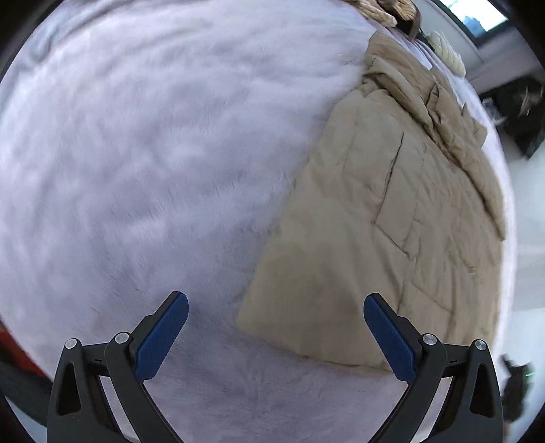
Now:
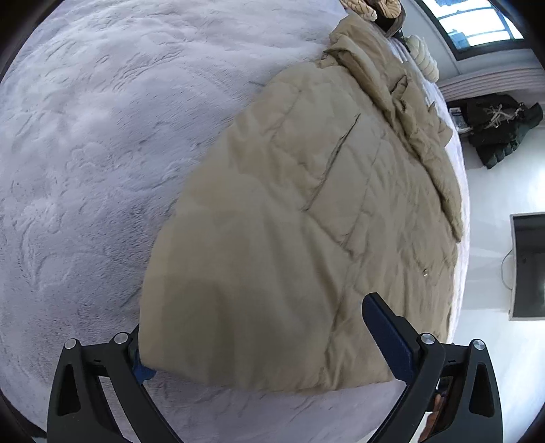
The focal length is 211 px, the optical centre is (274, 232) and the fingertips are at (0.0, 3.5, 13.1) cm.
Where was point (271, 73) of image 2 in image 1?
[328, 107]
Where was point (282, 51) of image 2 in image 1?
[329, 83]
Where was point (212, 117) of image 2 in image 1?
[292, 151]
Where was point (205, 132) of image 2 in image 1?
[289, 164]
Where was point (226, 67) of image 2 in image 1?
[292, 107]
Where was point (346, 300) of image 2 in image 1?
[406, 292]
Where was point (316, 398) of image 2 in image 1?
[380, 382]
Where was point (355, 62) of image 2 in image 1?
[391, 83]
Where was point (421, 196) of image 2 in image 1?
[463, 200]
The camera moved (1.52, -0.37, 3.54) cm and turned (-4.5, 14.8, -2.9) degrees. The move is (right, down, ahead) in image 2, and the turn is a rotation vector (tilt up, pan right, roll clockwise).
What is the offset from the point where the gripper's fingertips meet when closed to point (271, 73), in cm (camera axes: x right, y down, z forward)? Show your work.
Same point in image 1: (328, 107)
Lens distortion: too large to triangulate
Depth by eye ≈ 14.0 cm
Right of the camera ≈ -0.2 cm
Down from the camera ≈ -13.3 cm
From the fingertips = (right, down, depth) − fingertips = (-0.2, -13.3, 14.0) − (0.0, 3.5, 13.1) = (-0.2, -16.8, 0.9) cm
If I closed now, would that point be between the fingertips? no
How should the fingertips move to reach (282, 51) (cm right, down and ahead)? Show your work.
Same point in image 1: (329, 83)
Lens distortion: too large to triangulate
Depth by eye ≈ 14.6 cm
Right of the camera ≈ 0.7 cm
Down from the camera ≈ -17.3 cm
From the fingertips = (right, down, depth) − fingertips = (0.7, -17.3, 14.6) − (0.0, 3.5, 13.1) = (0.7, -20.8, 1.5) cm
If I closed now, would that point be between the fingertips? no
